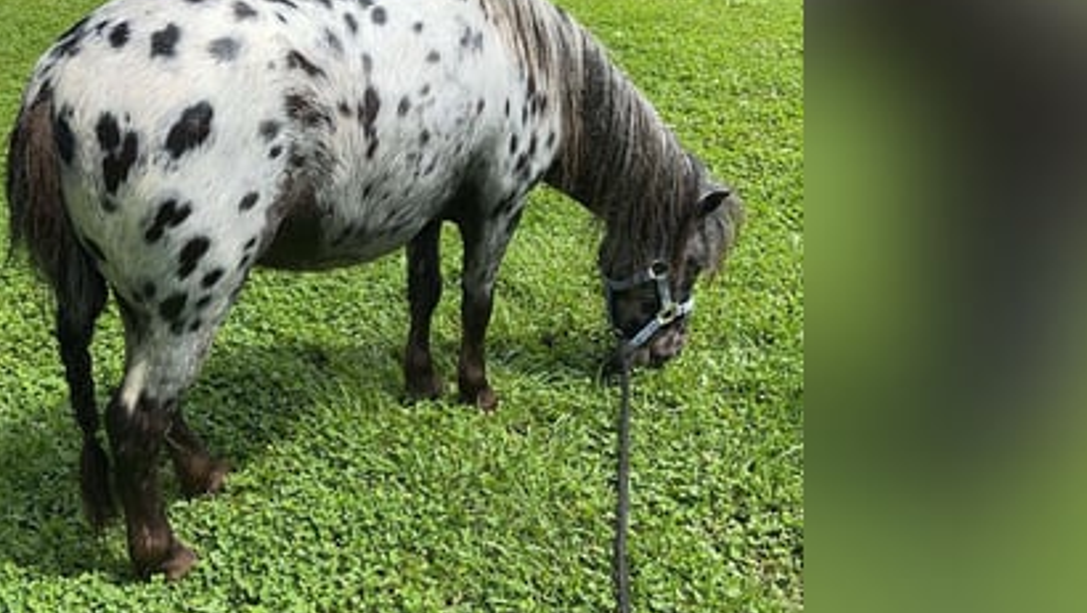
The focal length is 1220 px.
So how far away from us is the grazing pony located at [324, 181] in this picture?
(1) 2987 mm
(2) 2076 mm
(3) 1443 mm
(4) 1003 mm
(2)
